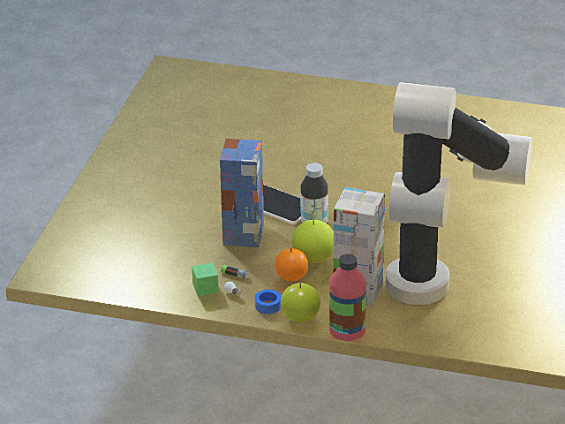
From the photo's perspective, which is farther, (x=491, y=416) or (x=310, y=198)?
(x=491, y=416)

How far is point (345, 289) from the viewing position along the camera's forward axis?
342.7 cm

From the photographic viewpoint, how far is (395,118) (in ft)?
11.126

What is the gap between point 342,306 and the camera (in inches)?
135.66

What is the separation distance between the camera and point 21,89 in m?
5.412

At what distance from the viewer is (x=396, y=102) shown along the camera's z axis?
11.111 ft

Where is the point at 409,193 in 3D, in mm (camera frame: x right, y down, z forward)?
(218, -33, 3465)

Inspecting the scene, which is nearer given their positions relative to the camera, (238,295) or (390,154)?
(238,295)

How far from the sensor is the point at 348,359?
444.6 cm

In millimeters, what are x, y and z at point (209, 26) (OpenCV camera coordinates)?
(-206, -525, 5686)

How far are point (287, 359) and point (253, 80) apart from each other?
2.125 ft

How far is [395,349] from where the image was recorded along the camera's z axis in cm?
346.6

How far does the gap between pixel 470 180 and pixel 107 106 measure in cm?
167.8

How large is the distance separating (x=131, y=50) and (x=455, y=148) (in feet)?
7.329

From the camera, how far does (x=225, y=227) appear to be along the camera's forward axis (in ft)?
12.144

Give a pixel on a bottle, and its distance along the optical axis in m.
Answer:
[314,195], 3.703 m

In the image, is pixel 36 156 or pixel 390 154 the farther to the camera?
pixel 36 156

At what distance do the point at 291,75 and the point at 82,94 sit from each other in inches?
50.53
